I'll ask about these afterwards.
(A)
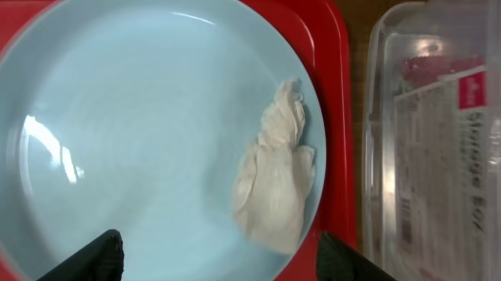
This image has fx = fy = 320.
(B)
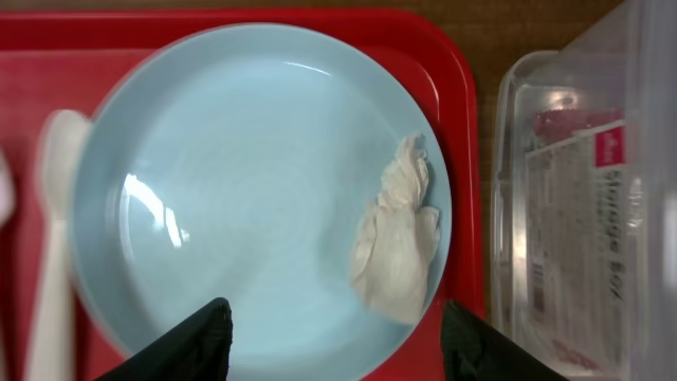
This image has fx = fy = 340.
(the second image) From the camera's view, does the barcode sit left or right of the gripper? right
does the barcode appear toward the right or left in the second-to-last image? right
